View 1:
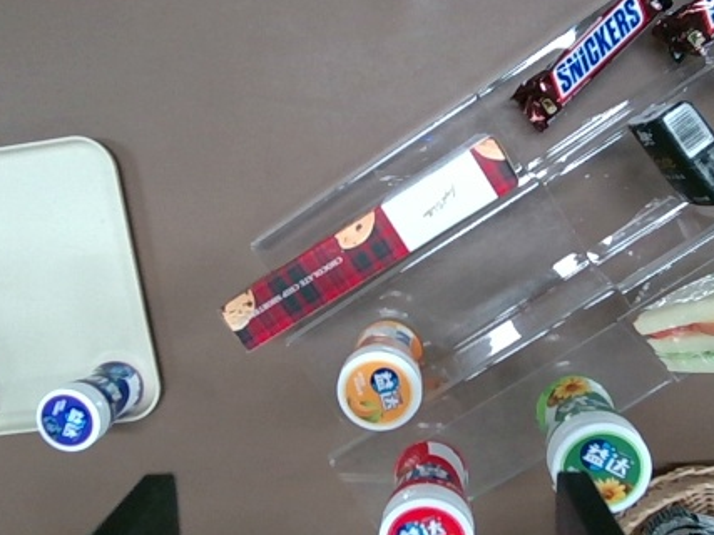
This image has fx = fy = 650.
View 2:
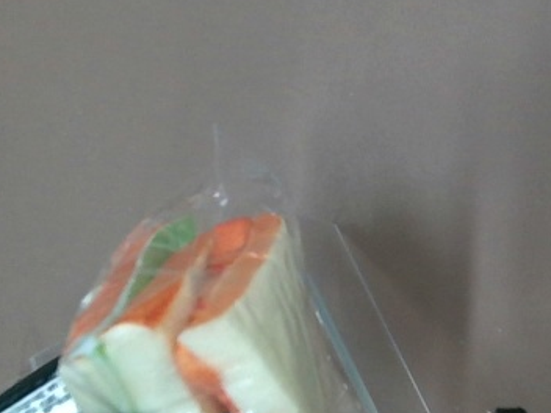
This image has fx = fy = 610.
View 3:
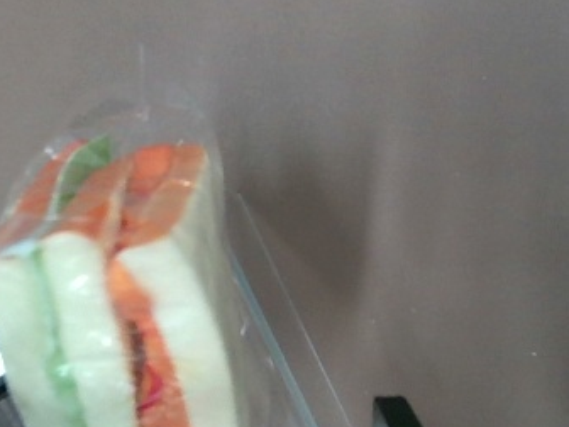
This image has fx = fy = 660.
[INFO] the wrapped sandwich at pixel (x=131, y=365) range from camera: 13.1 cm.
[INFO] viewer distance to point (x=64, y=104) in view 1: 59.7 cm.
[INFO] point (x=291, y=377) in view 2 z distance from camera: 13.4 cm.
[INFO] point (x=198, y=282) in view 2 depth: 14.5 cm.
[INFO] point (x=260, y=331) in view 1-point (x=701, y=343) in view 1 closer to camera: Point (x=701, y=343) in view 1.
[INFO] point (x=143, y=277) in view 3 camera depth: 12.7 cm.
